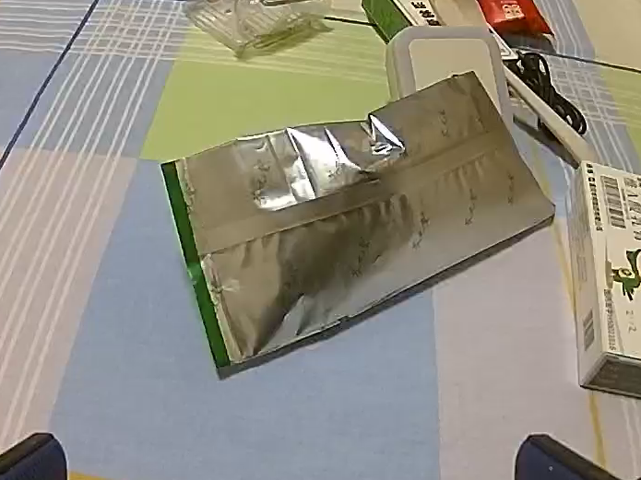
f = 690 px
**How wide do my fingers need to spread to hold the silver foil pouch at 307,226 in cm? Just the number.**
7.9

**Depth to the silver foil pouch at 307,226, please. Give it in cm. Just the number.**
26.7

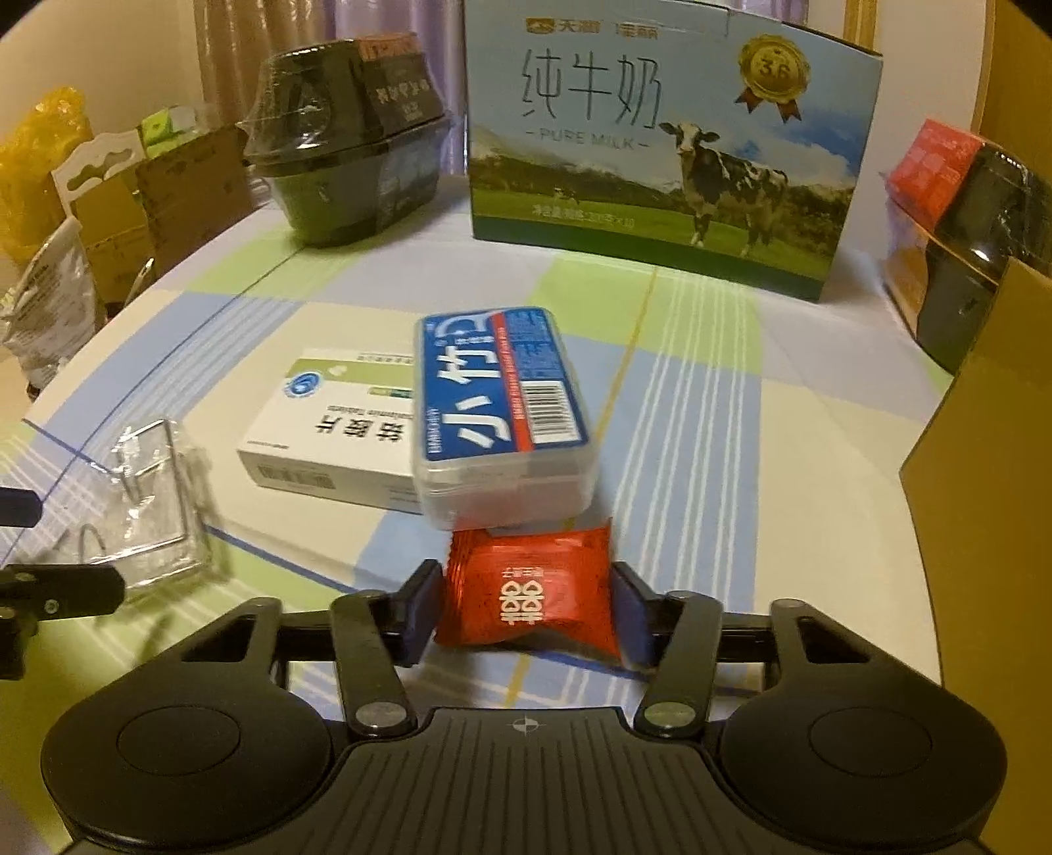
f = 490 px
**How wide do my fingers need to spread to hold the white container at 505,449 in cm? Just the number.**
5.1

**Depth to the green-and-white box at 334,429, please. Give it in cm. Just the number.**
18.7

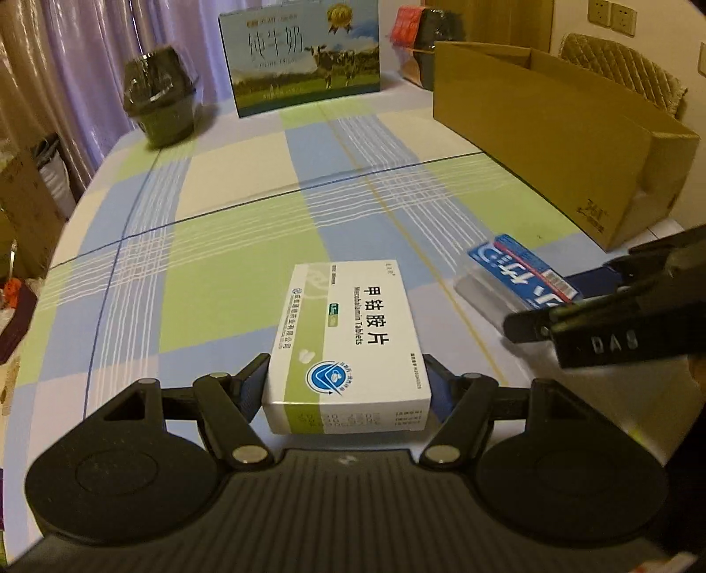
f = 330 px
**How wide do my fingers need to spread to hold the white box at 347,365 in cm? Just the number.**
6.5

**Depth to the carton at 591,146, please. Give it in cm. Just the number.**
21.9

